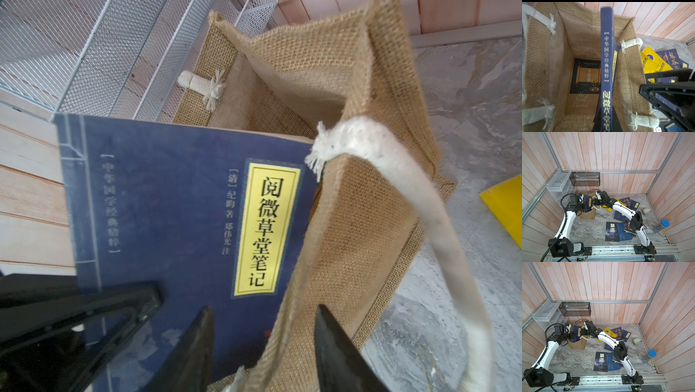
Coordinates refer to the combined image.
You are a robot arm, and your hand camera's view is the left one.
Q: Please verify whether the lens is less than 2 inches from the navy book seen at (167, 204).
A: no
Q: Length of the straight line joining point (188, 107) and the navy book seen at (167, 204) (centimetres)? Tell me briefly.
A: As the crow flies, point (188, 107) to the navy book seen at (167, 204) is 12.2 centimetres.
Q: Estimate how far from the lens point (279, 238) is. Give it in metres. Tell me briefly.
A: In this image, the depth of point (279, 238) is roughly 0.142 metres.
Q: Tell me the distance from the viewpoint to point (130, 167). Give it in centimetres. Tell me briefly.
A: Point (130, 167) appears at a camera distance of 10.7 centimetres.
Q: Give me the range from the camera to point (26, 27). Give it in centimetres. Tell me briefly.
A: The z-distance from the camera to point (26, 27) is 28.8 centimetres.
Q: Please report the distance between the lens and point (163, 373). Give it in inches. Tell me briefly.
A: Seen from the camera, point (163, 373) lies at a depth of 2.5 inches.
